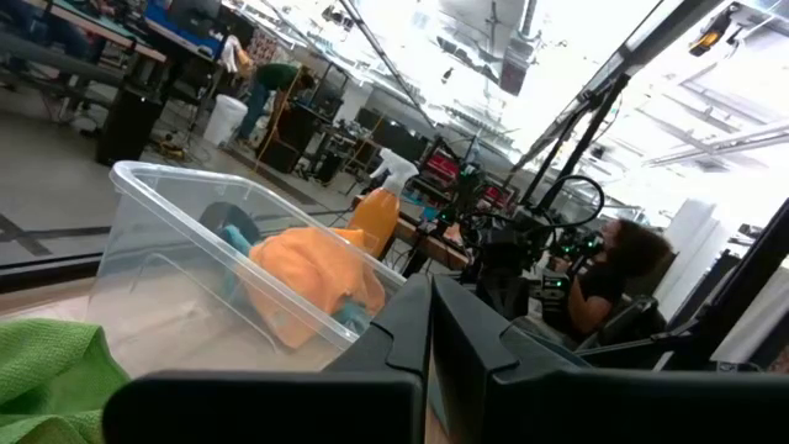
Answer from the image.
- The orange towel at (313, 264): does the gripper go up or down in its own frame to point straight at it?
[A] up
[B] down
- [B] down
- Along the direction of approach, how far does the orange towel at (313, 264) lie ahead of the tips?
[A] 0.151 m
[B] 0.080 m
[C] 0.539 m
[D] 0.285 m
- [D] 0.285 m
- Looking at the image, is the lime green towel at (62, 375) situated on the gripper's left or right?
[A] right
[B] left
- [B] left
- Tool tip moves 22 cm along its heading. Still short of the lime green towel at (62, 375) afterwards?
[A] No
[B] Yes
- [A] No
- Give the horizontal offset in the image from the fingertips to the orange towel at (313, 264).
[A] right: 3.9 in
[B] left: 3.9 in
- [B] left: 3.9 in
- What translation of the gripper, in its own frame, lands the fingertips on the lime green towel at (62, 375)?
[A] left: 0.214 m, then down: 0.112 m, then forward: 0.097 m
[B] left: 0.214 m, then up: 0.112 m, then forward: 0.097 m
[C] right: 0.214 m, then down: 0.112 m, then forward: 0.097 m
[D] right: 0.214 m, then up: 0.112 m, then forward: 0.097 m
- [A] left: 0.214 m, then down: 0.112 m, then forward: 0.097 m
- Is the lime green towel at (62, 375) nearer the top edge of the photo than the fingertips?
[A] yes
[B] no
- [B] no
